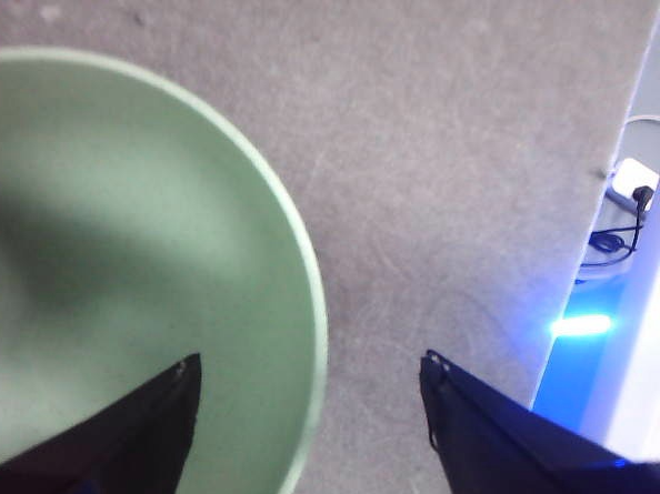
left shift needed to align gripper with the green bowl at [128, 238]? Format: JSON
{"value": true}
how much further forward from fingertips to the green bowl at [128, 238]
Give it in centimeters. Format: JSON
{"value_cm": 7.6}
